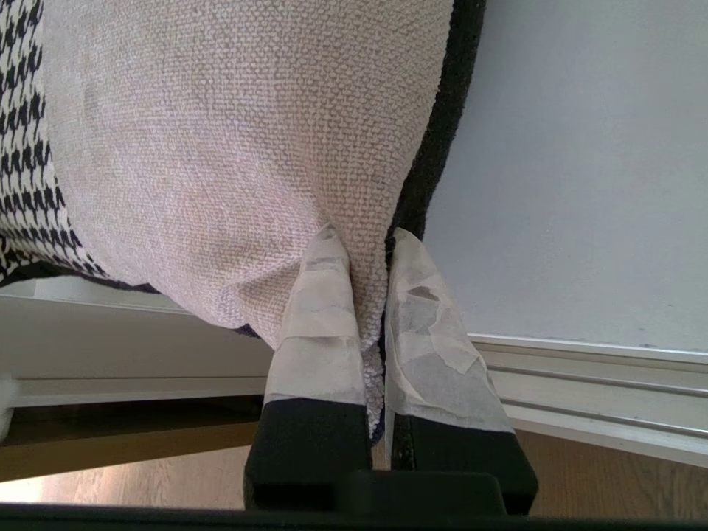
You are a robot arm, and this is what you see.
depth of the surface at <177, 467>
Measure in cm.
109.2 cm
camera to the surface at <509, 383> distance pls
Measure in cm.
61.8 cm
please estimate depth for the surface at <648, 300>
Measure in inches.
21.4 in
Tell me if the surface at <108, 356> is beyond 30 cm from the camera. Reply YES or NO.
YES
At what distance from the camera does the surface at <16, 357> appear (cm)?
47.4 cm
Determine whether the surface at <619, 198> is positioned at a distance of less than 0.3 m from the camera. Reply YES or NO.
NO
